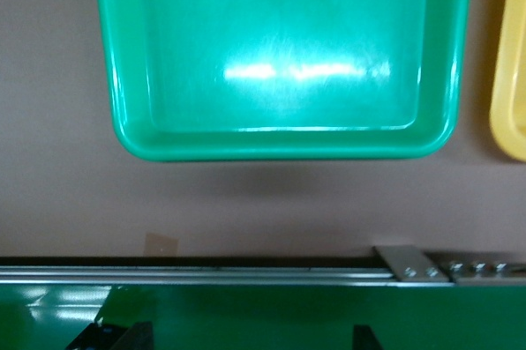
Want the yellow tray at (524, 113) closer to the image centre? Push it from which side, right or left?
right
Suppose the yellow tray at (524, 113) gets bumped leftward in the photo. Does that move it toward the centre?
yes
